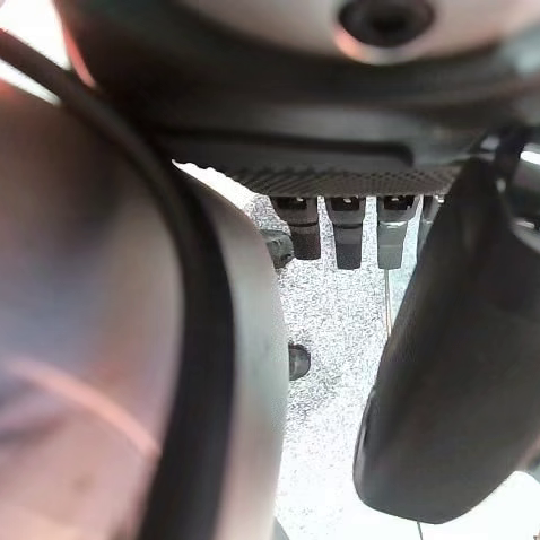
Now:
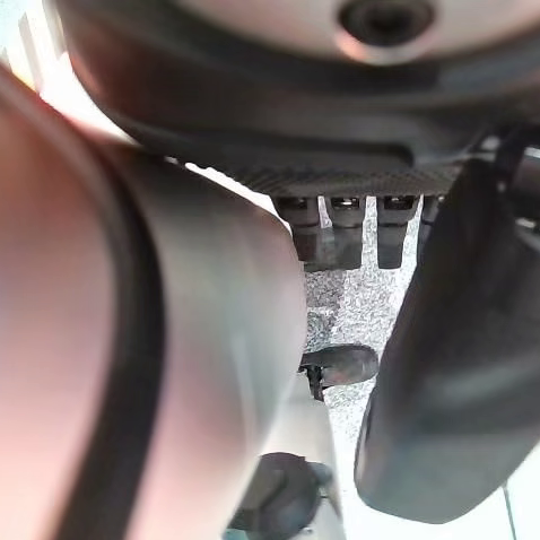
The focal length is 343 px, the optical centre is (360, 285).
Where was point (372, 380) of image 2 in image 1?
[304, 377]
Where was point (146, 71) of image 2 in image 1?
on the gripper
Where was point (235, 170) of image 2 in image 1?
on the gripper
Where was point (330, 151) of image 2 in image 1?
on the gripper
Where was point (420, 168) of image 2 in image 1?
on the gripper
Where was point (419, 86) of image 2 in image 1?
on the gripper
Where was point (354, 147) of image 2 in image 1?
on the gripper
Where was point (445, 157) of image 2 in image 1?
on the gripper
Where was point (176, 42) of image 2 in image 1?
on the gripper
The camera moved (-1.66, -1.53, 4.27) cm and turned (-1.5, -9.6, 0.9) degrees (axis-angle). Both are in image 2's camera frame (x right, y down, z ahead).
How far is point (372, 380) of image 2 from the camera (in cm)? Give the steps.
Same point in image 1: (304, 377)
Lens distortion: small
Without the rotation = (304, 377) rotated by (1.5, 9.6, -0.9) degrees = (363, 367)
Disparity in y = 367 - 380 = -13 px
Pixels from centre = 367 - 285 = 82 px
Depth = (focal length * move down - pixels from centre * move ahead) / disparity = (343 * (-1.53) - 82 * 4.27) / (-13) = (-524.79 - 350.14) / (-13) = -874.93 / (-13) = 67.3 cm
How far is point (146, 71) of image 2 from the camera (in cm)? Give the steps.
Same point in image 1: it moves with the camera, so can't triangulate
Depth by eye ≈ 4.9 cm
